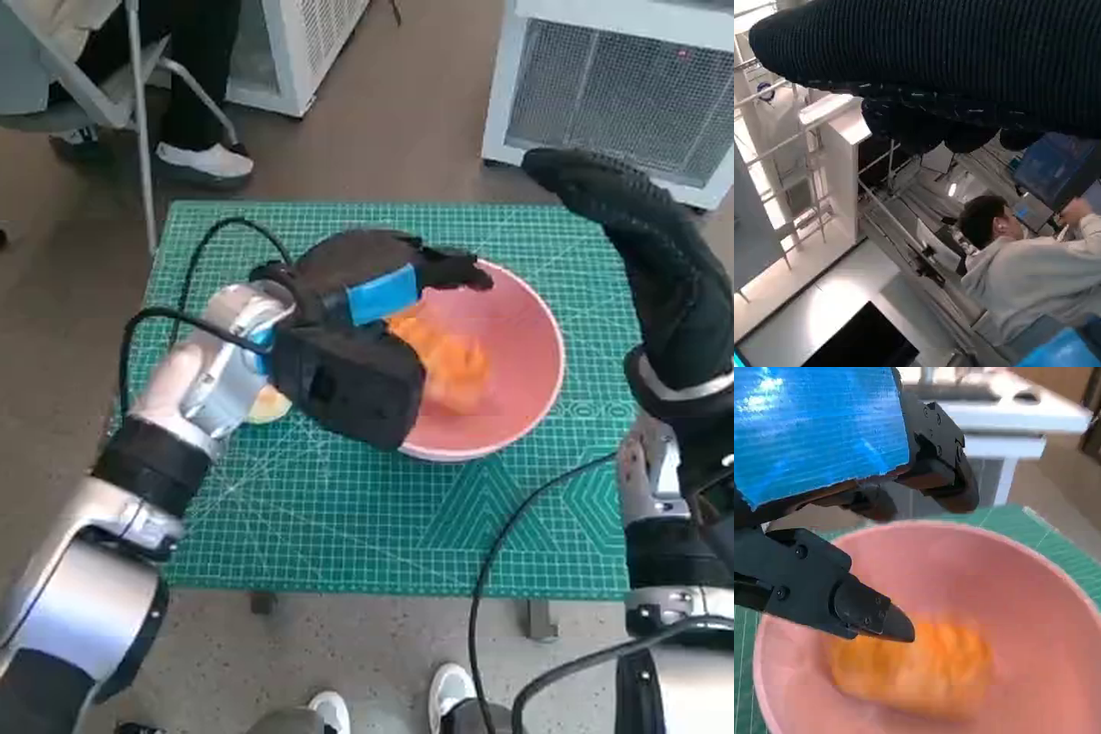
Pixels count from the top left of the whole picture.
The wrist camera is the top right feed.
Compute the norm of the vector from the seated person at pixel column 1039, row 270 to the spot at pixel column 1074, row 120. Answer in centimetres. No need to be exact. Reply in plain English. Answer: The seated person at pixel column 1039, row 270 and the spot at pixel column 1074, row 120 sit about 110 centimetres from each other.
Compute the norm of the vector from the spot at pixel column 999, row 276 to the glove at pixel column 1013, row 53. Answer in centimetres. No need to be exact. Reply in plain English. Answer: The spot at pixel column 999, row 276 and the glove at pixel column 1013, row 53 sit about 114 centimetres from each other.
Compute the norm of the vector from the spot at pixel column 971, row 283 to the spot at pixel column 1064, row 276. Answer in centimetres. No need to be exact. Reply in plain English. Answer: The spot at pixel column 971, row 283 and the spot at pixel column 1064, row 276 sit about 29 centimetres from each other.
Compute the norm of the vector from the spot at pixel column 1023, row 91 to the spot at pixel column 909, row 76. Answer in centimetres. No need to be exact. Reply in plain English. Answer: The spot at pixel column 1023, row 91 and the spot at pixel column 909, row 76 sit about 2 centimetres from each other.
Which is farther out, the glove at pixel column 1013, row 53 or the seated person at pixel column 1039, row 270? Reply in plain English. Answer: Between the glove at pixel column 1013, row 53 and the seated person at pixel column 1039, row 270, the object deeper in the scene is the seated person.
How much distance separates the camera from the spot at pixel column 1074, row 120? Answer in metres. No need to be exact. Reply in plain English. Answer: The distance from the camera to the spot at pixel column 1074, row 120 is 0.06 metres.
